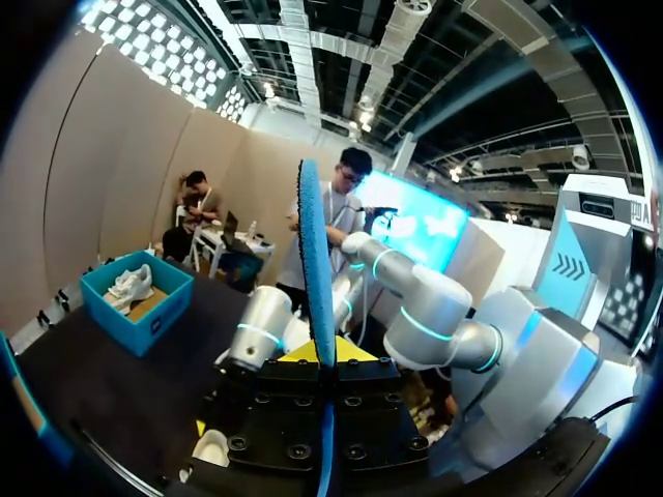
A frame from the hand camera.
the surface at (248,224) to the surface at (477,132) dist:
5.32 m
the surface at (477,132) distance to camera:
3.75 m
Euclidean the surface at (459,166)–the surface at (507,270):
4.68 m
the surface at (403,108) → the surface at (200,178) length:
5.30 m
